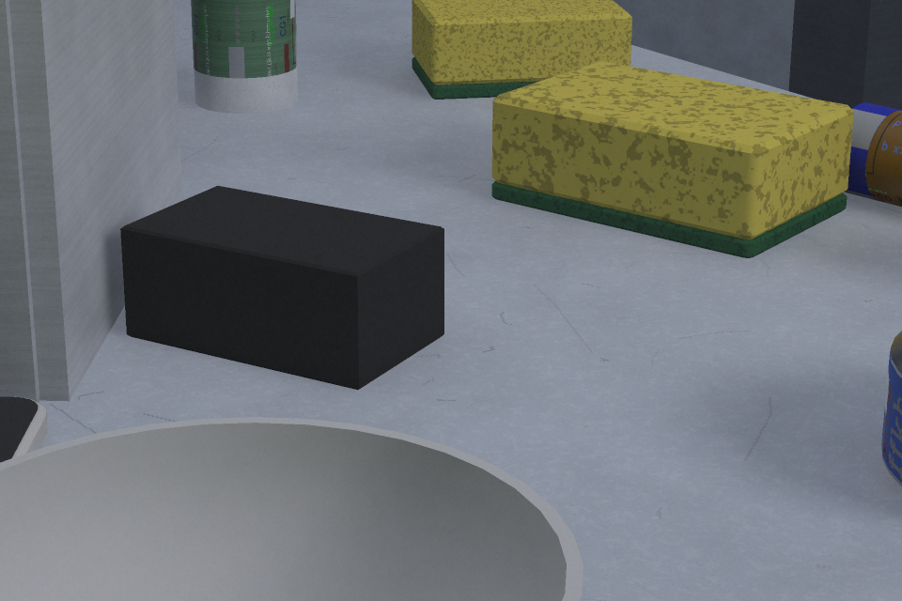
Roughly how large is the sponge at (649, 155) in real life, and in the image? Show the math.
True size ≈ 12.5 cm
Endpoints: (492, 127), (846, 190)
Apparent size = √((846 - 492)² + (190 - 127)²) = 360 px
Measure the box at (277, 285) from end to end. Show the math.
True size ≈ 9.4 cm
Endpoints: (122, 257), (443, 316)
Apparent size = √((443 - 122)² + (316 - 257)²) = 326 px
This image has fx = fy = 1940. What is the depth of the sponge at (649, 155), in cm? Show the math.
Distance = focal length · true size / apparent size = 1940 · 12.5 / 360 = 67.4 cm
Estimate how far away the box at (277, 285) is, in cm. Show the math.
Distance = focal length · true size / apparent size = 1940 · 9.4 / 326 = 55.9 cm
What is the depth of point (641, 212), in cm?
65.4
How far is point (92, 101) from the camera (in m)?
0.542
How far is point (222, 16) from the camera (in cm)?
78.7
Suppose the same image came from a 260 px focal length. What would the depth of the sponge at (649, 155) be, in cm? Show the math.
Distance = focal length · true size / apparent size = 260 · 12.5 / 360 = 9.0 cm
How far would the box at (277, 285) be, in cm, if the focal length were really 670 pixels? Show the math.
Distance = focal length · true size / apparent size = 670 · 9.4 / 326 = 19.3 cm
